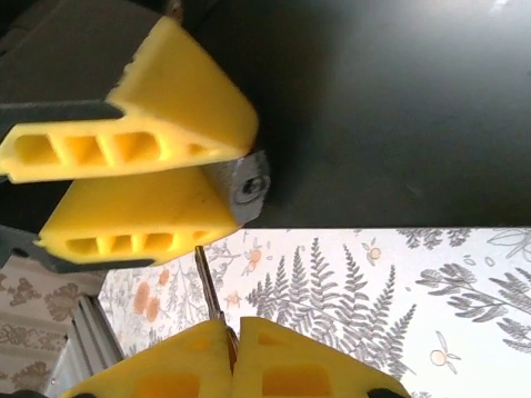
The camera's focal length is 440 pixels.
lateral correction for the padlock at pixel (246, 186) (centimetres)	right: 0.5
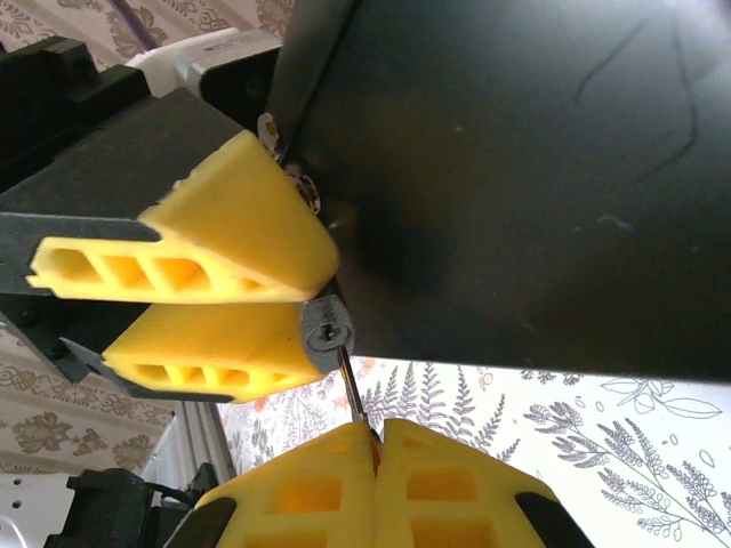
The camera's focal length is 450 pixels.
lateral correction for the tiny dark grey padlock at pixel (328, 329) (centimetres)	left: 1.1
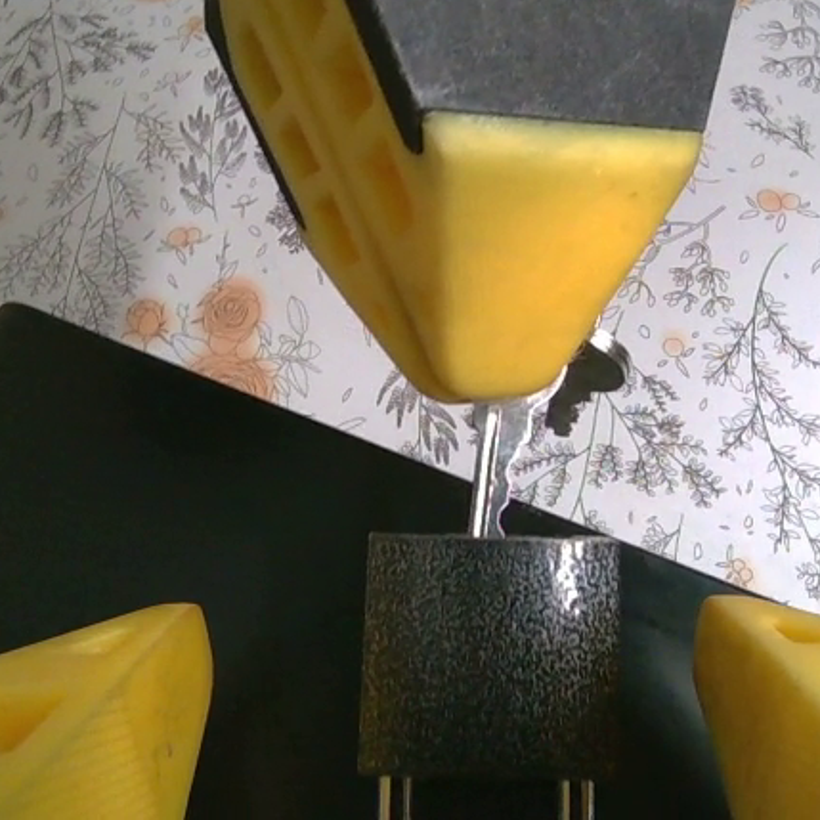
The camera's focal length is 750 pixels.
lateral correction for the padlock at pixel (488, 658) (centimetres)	right: 0.4
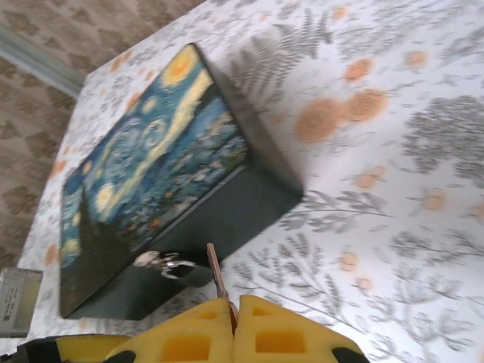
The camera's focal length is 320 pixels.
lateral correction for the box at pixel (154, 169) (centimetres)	left: 6.4
